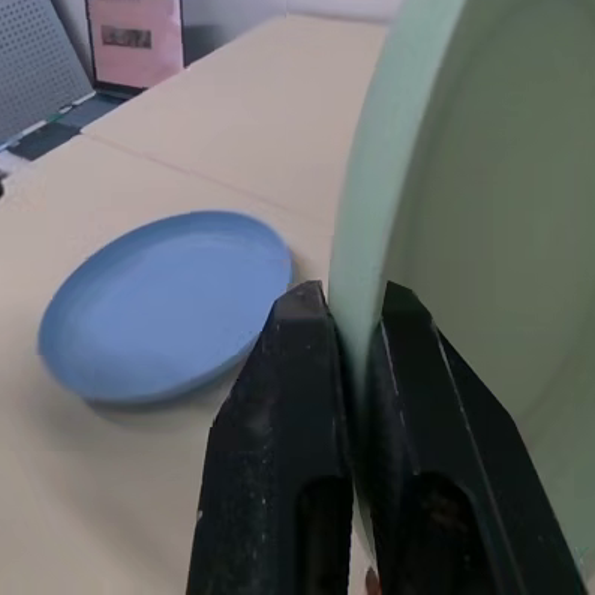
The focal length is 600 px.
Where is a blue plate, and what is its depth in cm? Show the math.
Pixel: (164, 309)
Edge pixels: (54, 375), (281, 239)
Apparent span = sqrt((281 - 54)^2 + (375 - 239)^2) = 265 px
Physical span ≈ 18.2 cm
Depth = focal length * physical span / apparent span = 600 * 18.2 / 265 = 41.2 cm
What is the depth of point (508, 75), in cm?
11.7
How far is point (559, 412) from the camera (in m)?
0.17
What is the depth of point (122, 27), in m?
1.10
